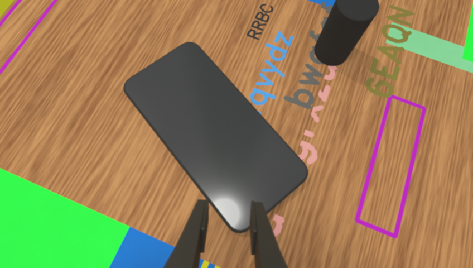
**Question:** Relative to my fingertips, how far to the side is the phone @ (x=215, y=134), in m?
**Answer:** 0.013m left, roughly.

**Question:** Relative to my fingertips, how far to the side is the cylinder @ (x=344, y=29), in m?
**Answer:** 0.075m right, roughly.

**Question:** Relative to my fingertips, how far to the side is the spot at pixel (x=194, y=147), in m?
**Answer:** 0.028m left, roughly.

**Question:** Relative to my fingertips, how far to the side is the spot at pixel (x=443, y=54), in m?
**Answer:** 0.175m right, roughly.

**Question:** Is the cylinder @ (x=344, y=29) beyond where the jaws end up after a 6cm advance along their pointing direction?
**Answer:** yes

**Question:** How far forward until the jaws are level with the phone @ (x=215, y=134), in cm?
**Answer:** Still 9.9cm.

